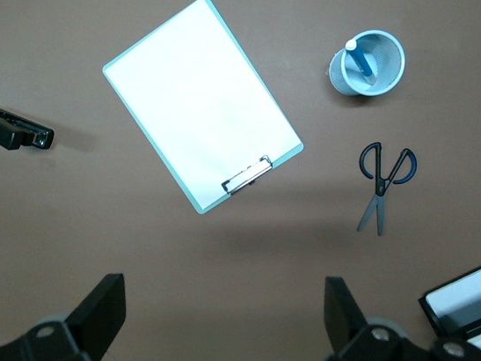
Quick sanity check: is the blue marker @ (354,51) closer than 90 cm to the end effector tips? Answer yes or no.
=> yes
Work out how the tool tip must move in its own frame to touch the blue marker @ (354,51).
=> 15.7 cm right, 17.3 cm up and 32.2 cm forward
